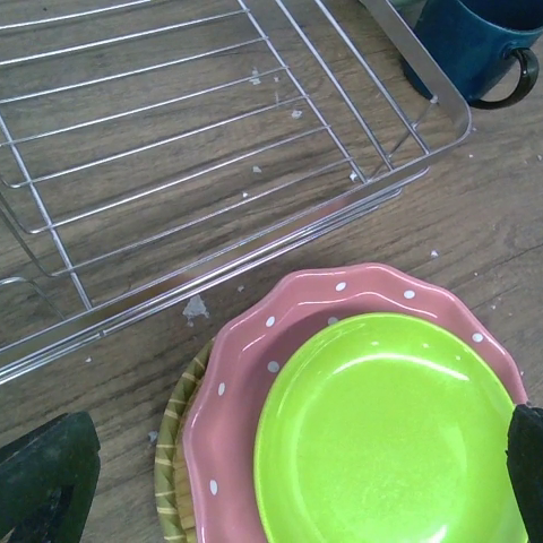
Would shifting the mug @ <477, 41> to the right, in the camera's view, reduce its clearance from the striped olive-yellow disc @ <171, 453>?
no

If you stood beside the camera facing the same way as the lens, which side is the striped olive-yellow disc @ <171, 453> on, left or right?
left

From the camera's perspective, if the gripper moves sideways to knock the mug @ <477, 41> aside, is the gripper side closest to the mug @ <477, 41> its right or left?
right

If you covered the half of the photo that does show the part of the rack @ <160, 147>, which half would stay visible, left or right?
right

